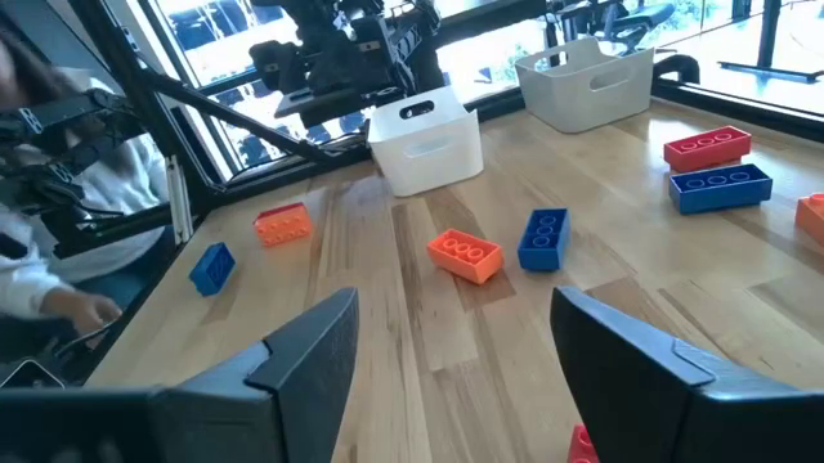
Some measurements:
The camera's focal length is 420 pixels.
<question>Once the image is turned upside down by a half-turn rotation, is the orange block near (x=470, y=256) on the left or right of the blue block near (x=728, y=187)?</question>
<answer>Right</answer>
<question>Looking from the camera, on which side of the blue block near (x=728, y=187) would you fail to find the orange block near (x=470, y=256), left or right?</question>
<answer>Right</answer>
